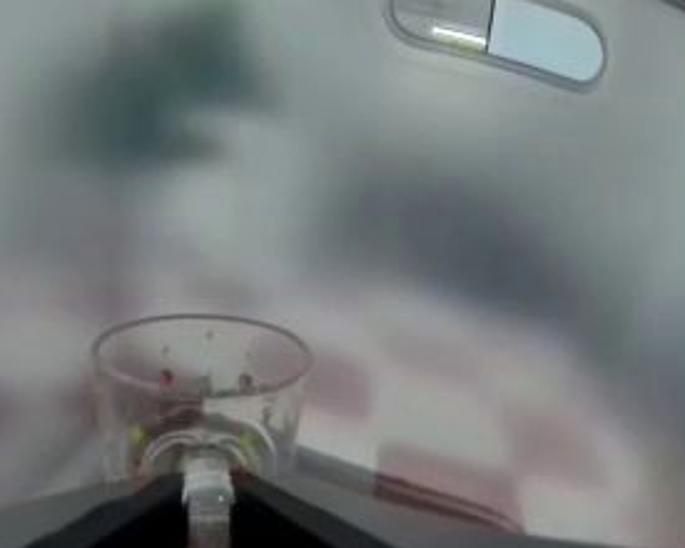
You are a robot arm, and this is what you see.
the point at (536,200) further from lens than the point at (524,447)
Answer yes or no. Answer: No.
How far is the point at (439,203) to the point at (227,242)? No need to be exact. Say it as you would aloud. Answer: Nine centimetres.
Give the 3D distance separating the point at (23,232) and the point at (536,200). No need to be exact. Say it as you would aloud. Answer: Twenty-two centimetres.
